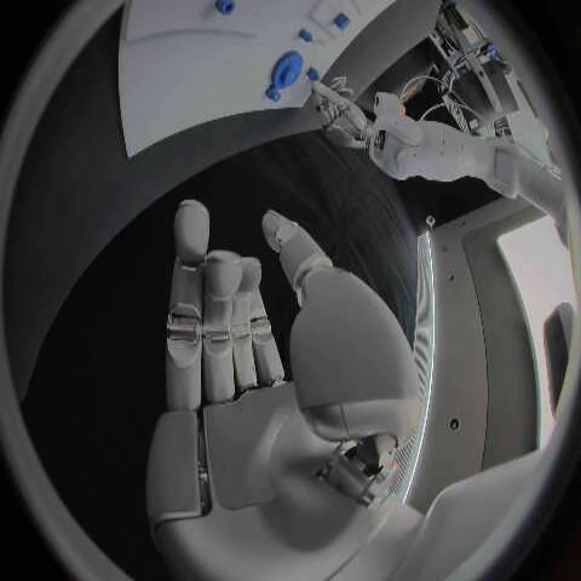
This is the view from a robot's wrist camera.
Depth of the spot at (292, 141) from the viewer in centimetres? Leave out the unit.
95.8
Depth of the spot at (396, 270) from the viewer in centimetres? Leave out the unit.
138.9
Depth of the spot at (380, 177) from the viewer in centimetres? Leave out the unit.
178.2
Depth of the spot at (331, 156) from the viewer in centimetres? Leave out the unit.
118.1
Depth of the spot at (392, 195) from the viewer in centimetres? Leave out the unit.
189.6
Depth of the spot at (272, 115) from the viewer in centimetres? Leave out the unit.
27.9
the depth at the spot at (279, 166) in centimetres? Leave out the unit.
84.8
